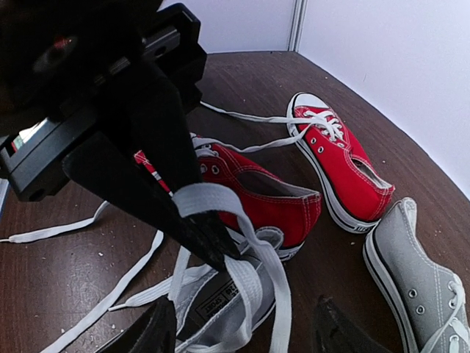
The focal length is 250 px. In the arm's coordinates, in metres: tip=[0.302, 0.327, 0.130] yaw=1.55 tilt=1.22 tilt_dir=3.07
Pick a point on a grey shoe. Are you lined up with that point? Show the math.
Grey shoe: pixel (423, 292)
Where the gripper would land if lowered straight down: (242, 308)
Gap right in the image ≈ 0.165 m
Gap up in the image ≈ 0.013 m
Image right, in the arm's axes = (cos(yaw), sin(yaw)) = (cos(1.55), sin(1.55)) = (0.021, 1.000)
Image up, in the arm's axes = (-sin(yaw), cos(yaw)) = (-1.000, 0.021)
Move = gap right × image right + gap up × image up = 0.165 × (0.021, 1.000) + 0.013 × (-1.000, 0.021) = (-0.010, 0.165) m
Goal = tip + move = (0.302, 0.327) + (-0.010, 0.165) = (0.292, 0.492) m
Distance to move = √((-0.010)² + 0.165²) = 0.165 m
Lined up (within 0.02 m)? 0.165 ≥ 0.02, so no
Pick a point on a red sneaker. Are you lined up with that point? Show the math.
Red sneaker: pixel (358, 196)
Where the gripper would land if lowered straight down: (242, 308)
Gap right in the image ≈ 0.127 m
Gap up in the image ≈ 0.124 m
Image right, in the arm's axes = (cos(yaw), sin(yaw)) = (cos(1.55), sin(1.55)) = (0.021, 1.000)
Image up, in the arm's axes = (-sin(yaw), cos(yaw)) = (-1.000, 0.021)
Move = gap right × image right + gap up × image up = 0.127 × (0.021, 1.000) + 0.124 × (-1.000, 0.021) = (-0.121, 0.130) m
Goal = tip + move = (0.302, 0.327) + (-0.121, 0.130) = (0.181, 0.457) m
Distance to move = √((-0.121)² + 0.130²) = 0.178 m
Lined up (within 0.02 m)? 0.178 ≥ 0.02, so no
